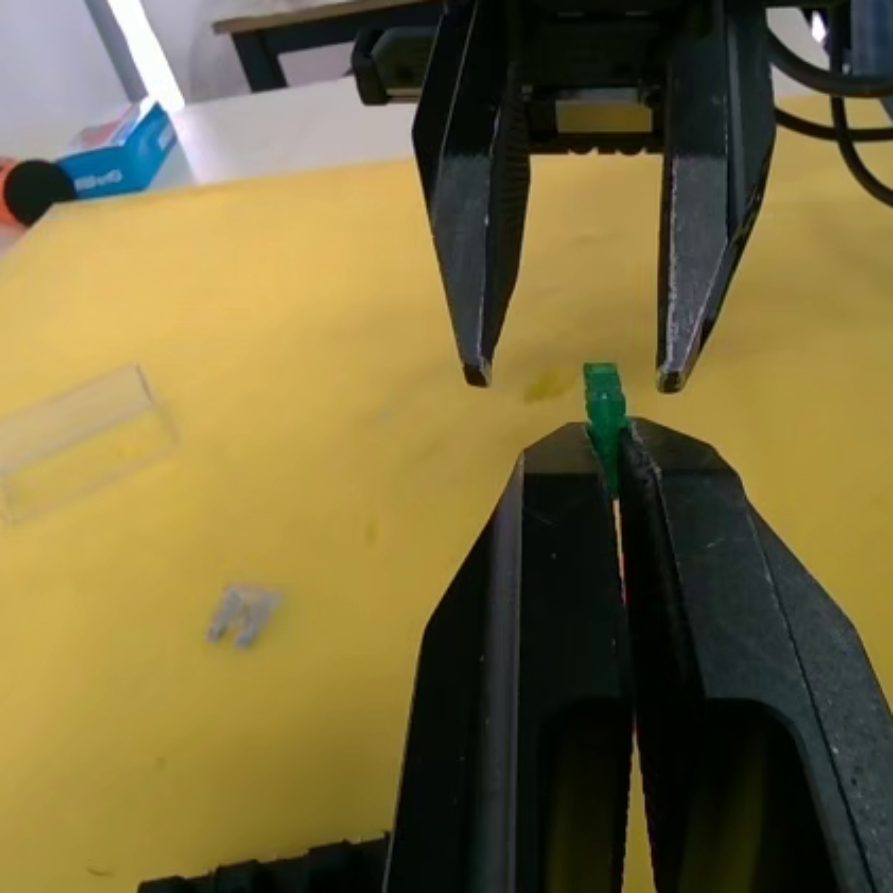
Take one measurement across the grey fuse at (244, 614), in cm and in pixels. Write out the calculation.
Actual span ≈ 1.7 cm
Endpoints: (234, 640), (256, 587)
Span in the image = √((256 - 234)² + (640 - 587)²) = 57 px
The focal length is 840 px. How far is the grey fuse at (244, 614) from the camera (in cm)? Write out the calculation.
Distance from the camera = focal length × actual span / span in the image = 840 × 1.7 / 57 = 25.1 cm
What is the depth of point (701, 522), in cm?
7.2
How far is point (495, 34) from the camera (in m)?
0.15
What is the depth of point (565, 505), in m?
0.07
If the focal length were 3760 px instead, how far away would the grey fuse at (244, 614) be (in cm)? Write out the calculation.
Distance from the camera = focal length × actual span / span in the image = 3760 × 1.7 / 57 = 112.1 cm
